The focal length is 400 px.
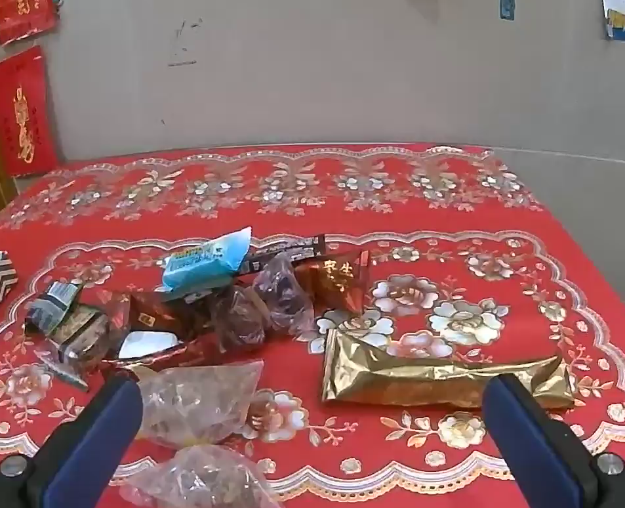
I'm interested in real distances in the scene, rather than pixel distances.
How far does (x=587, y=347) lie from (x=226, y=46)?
0.653m

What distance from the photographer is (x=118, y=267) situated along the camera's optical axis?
38.8cm

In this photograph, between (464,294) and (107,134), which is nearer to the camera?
(464,294)

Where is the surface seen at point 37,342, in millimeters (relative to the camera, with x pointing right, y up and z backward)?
(-244, -78, -291)

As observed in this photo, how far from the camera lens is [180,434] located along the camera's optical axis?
0.203 metres

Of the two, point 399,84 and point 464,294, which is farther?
point 399,84

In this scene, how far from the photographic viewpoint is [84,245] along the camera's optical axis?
1.398 feet

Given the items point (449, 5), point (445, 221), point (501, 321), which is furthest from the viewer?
point (449, 5)

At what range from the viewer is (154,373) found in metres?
0.249

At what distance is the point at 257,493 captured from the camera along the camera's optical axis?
0.584 ft

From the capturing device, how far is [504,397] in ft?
0.307

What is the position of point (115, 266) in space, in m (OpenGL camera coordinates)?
(-0.208, -0.012, -0.390)

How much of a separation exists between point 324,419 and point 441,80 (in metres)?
0.592

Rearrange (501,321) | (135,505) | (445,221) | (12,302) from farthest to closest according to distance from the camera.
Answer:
(445,221) > (12,302) > (501,321) > (135,505)

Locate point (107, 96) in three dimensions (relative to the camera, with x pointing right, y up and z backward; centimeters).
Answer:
(-37.9, 29.4, -64.1)

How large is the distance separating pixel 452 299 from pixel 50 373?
13.51 inches

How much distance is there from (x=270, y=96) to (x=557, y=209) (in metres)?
0.616

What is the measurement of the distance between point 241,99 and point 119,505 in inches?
24.57

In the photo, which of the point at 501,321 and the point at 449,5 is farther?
the point at 449,5

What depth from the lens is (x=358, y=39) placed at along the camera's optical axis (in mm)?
593

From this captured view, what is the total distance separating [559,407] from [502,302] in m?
0.120

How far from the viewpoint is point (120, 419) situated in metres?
0.091

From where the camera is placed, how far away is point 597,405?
0.224 metres
